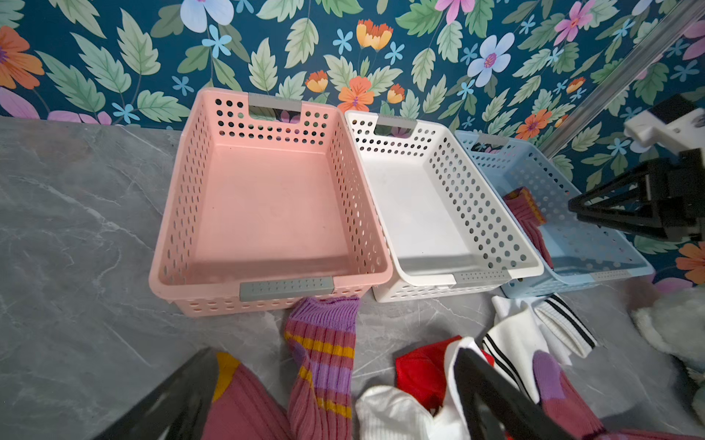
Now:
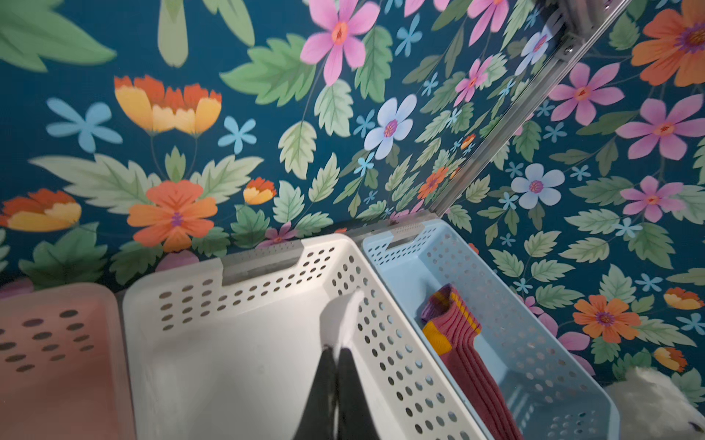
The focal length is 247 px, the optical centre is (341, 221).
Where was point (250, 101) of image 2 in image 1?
[405, 33]
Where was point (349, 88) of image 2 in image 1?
[461, 26]
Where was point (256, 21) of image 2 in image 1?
out of view
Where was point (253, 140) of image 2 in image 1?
[401, 57]
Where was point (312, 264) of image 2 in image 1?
[419, 141]
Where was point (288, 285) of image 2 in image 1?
[402, 152]
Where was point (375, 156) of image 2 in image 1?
[475, 83]
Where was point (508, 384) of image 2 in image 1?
[562, 262]
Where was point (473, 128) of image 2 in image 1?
[581, 70]
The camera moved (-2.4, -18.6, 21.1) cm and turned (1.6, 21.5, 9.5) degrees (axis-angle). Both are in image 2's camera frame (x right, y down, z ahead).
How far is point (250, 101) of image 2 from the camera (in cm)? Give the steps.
Match in image 1: (405, 33)
Lens distortion: small, but non-square pixels can throw off triangulation
Depth by eye ≈ 20.0 cm
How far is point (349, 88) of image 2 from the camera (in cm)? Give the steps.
Match in image 1: (461, 26)
Lens distortion: small, but non-square pixels can throw off triangulation
Depth by eye ≈ 24.8 cm
